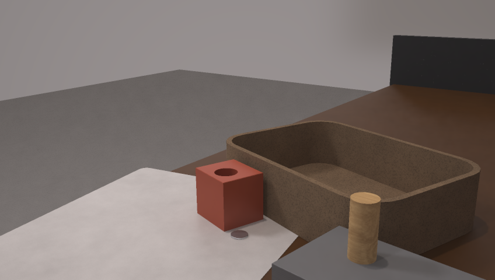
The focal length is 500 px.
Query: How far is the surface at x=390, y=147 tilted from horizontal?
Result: Around 90°
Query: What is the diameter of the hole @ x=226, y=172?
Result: Around 0.027 m
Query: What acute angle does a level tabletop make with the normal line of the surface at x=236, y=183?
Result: Around 1°
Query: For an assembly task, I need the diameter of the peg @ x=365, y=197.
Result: Around 0.024 m
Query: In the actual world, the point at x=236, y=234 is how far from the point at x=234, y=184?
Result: Around 0.056 m
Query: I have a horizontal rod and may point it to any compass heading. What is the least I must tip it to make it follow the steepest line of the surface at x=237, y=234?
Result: Around 1°
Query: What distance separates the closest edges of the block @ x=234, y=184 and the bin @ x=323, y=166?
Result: Around 0.008 m
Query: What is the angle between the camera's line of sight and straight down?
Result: Around 74°
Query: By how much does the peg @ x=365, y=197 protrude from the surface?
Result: Around 0.054 m
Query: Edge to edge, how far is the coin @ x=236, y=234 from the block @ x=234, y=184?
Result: Around 0.008 m
